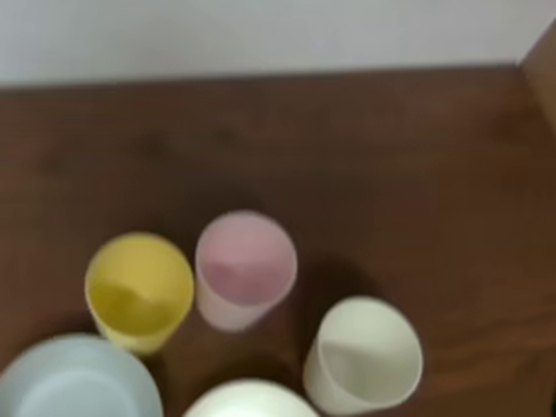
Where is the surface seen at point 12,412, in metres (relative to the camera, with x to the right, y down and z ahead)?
(-0.190, 0.146, 0.460)

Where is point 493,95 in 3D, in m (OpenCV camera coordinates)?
(0.248, -0.131, 0.747)

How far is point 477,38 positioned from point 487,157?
0.137 meters

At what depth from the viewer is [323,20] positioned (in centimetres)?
63.4

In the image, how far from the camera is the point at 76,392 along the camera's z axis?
0.485 metres

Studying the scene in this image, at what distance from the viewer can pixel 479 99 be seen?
2.423 ft

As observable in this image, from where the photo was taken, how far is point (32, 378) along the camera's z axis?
1.531 ft

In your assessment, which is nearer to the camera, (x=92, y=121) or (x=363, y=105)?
(x=92, y=121)

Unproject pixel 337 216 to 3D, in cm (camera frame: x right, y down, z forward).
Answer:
(5.6, 0.7, 61.8)

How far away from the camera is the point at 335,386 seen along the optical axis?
452 mm

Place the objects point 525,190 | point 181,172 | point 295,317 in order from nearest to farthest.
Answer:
point 295,317 < point 181,172 < point 525,190

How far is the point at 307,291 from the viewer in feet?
1.880

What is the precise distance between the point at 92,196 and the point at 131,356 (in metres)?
0.168

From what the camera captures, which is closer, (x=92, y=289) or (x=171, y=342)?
(x=92, y=289)

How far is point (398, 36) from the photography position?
687 millimetres

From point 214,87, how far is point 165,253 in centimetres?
24.4

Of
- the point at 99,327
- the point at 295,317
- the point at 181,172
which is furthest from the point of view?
the point at 181,172

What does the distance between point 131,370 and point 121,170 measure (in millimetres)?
196

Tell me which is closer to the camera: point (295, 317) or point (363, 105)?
point (295, 317)

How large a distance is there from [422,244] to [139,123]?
0.970 feet

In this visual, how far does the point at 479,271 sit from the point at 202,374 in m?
0.281

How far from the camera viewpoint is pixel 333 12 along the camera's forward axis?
625 millimetres

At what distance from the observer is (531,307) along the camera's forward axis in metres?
0.618
